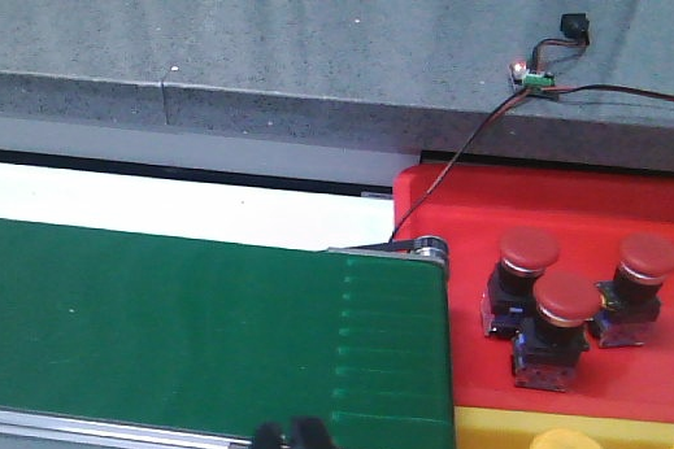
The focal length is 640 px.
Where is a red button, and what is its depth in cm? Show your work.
Position in the image: (527, 247)
Edge pixels: (500, 248), (559, 248)
Size in the image = 559 - 500 = 59 px
Physical size ~ 3.6 cm
Depth = focal length * physical size / size in the image = 640 * 3.6 / 59 = 39.1 cm
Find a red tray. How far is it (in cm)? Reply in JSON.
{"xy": [652, 382], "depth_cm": 42.6}
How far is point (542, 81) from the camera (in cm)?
50.5
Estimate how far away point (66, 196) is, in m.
0.577
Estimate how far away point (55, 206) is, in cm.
56.6
